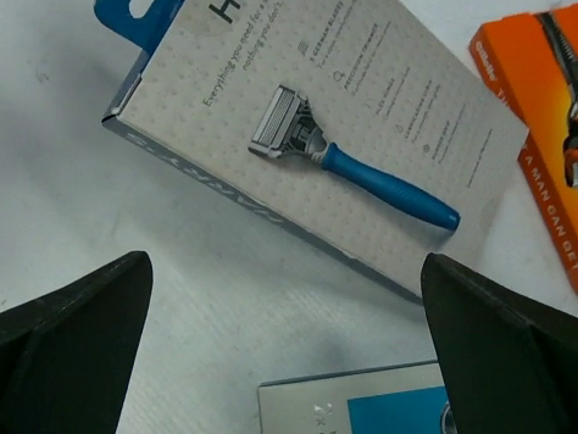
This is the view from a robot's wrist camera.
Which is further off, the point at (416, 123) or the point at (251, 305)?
the point at (251, 305)
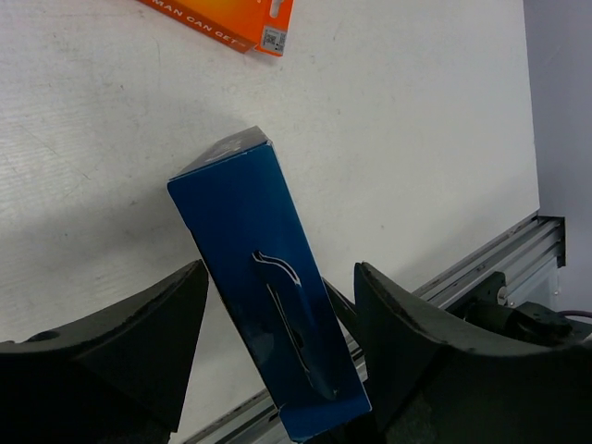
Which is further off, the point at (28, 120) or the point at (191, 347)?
the point at (28, 120)
